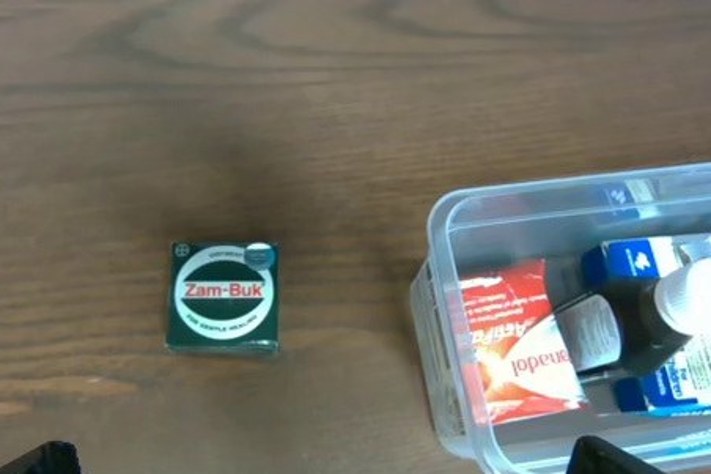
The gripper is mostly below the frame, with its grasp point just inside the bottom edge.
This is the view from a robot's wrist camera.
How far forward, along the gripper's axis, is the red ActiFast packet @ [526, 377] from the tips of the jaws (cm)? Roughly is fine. 15 centimeters
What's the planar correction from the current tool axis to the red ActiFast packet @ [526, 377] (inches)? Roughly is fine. 4 inches right / 4 inches down
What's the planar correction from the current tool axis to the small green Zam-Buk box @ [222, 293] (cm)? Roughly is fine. 5 centimeters left / 6 centimeters down
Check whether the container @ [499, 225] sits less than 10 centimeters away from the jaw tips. No
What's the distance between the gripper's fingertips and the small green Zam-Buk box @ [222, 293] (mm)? 202 millimeters
